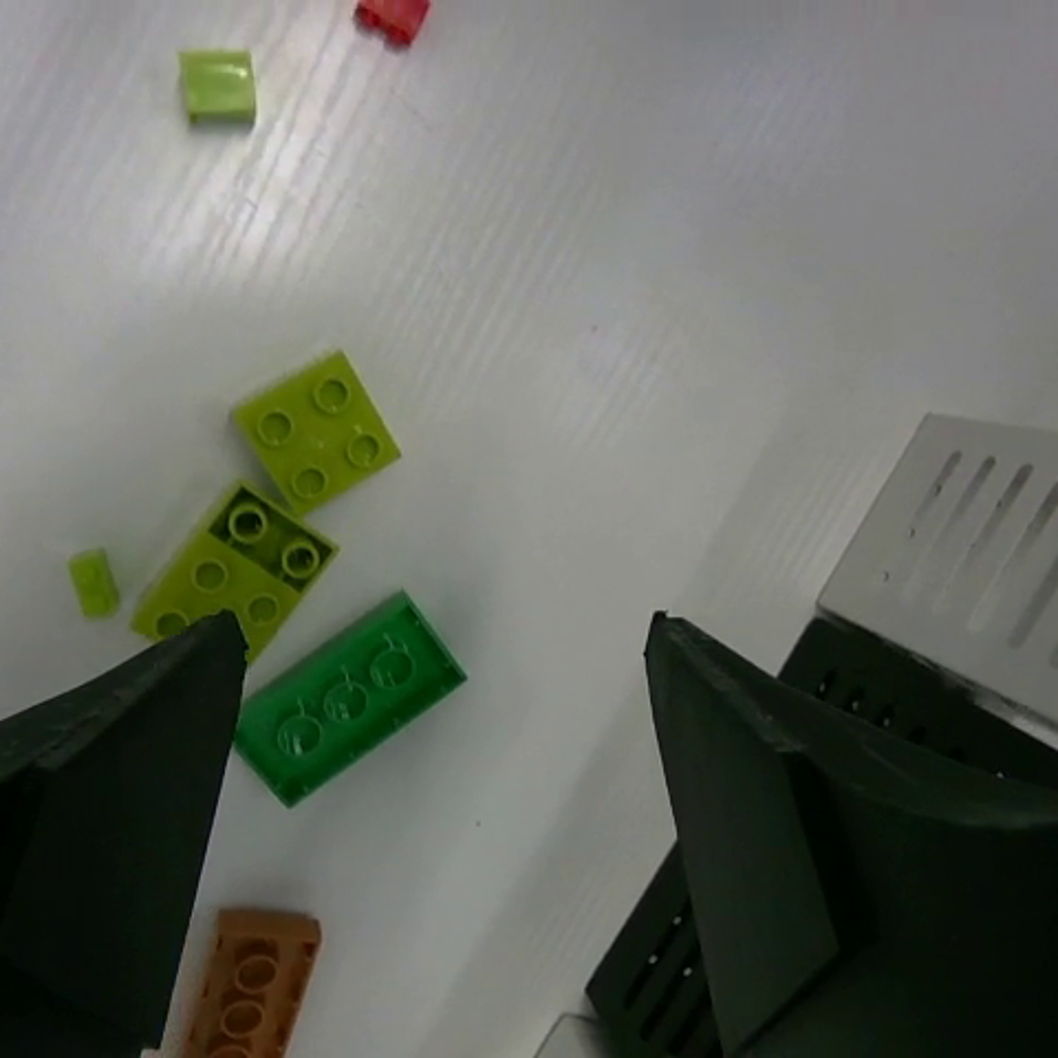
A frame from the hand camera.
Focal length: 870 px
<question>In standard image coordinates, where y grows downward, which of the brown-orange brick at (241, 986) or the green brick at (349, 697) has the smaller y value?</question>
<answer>the green brick</answer>
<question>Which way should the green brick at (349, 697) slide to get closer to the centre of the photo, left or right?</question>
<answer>right</answer>
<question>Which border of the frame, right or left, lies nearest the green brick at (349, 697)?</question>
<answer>left</answer>
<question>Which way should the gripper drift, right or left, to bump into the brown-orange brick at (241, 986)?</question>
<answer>left</answer>
